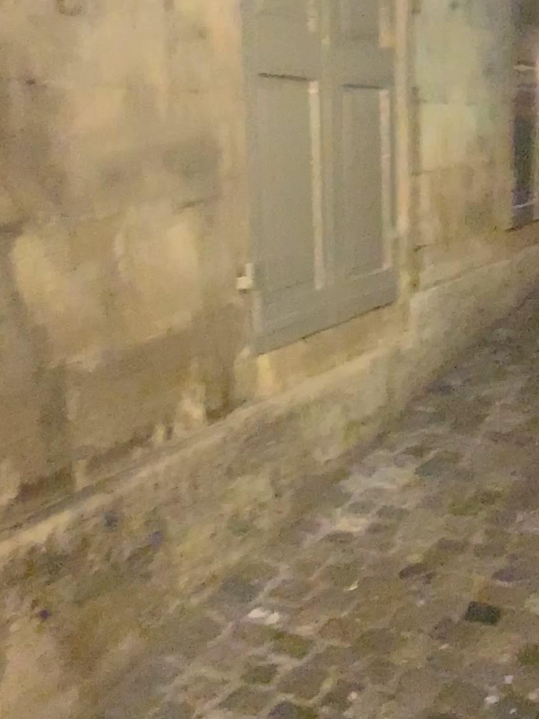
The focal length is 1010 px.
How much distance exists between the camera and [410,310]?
13.0 feet

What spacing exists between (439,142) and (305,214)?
1307 millimetres

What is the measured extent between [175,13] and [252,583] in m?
1.47

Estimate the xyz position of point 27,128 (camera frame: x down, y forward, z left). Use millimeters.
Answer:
(-455, 1993, 475)

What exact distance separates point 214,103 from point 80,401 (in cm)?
88

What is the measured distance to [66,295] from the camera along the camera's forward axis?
2141 millimetres

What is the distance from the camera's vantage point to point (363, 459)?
3499 millimetres

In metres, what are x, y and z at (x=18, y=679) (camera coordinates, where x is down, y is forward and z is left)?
(0.64, 2.06, 0.50)

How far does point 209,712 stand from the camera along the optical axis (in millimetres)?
2234

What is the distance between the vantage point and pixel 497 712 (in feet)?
7.27

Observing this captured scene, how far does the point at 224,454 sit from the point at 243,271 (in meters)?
0.50

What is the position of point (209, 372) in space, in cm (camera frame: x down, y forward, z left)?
(3, 267, 16)

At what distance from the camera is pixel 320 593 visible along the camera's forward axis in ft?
8.78

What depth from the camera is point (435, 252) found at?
4222 mm

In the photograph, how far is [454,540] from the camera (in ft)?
9.57

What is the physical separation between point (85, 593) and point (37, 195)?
863mm

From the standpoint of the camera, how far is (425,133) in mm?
4020
